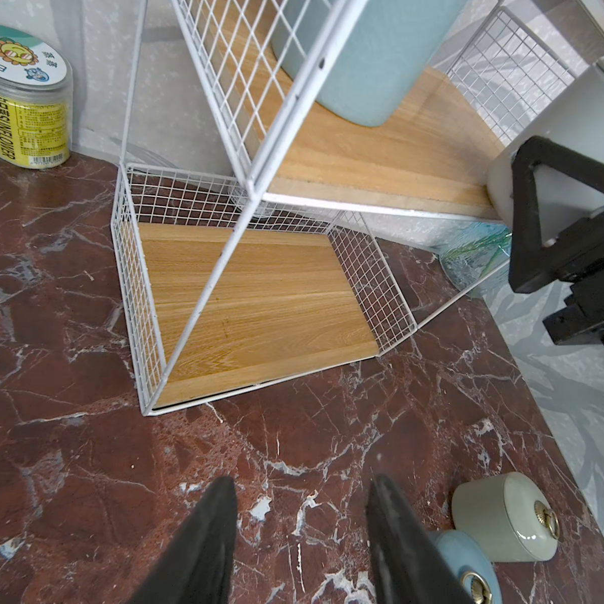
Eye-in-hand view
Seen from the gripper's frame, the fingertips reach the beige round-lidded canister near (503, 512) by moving 20.5 cm right, 24.7 cm down and 15.3 cm forward.
